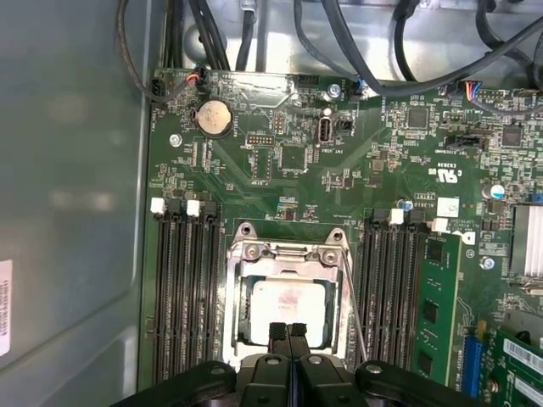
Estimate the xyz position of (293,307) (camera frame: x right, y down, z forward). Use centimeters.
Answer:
(1.4, 5.9, 19.8)

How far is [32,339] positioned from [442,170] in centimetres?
21.9

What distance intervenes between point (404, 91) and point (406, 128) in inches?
0.89

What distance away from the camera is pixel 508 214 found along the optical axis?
203 millimetres

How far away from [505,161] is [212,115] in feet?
0.587

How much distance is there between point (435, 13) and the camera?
215 mm

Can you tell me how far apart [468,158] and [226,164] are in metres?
0.147

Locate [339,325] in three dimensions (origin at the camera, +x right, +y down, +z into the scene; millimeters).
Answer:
(43, 72, 205)

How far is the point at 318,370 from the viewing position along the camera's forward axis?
0.105 metres

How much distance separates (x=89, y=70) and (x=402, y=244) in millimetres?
185

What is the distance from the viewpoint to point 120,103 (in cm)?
17.1

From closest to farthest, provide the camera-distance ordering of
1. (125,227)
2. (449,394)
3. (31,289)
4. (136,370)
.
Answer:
(449,394), (31,289), (125,227), (136,370)

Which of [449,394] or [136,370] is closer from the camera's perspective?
[449,394]

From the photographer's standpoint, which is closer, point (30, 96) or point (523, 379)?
point (30, 96)

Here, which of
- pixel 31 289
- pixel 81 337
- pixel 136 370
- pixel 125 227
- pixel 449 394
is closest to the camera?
pixel 449 394

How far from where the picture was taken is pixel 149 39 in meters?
0.199

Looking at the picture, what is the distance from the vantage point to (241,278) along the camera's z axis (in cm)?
20.2

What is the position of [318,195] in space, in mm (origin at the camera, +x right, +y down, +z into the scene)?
(30, -7, 205)

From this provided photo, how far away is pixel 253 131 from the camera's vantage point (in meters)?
0.204

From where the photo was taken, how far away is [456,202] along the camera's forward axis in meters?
0.204

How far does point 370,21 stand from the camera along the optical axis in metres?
0.215

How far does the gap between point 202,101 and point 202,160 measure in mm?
36

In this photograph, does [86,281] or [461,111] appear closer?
[86,281]
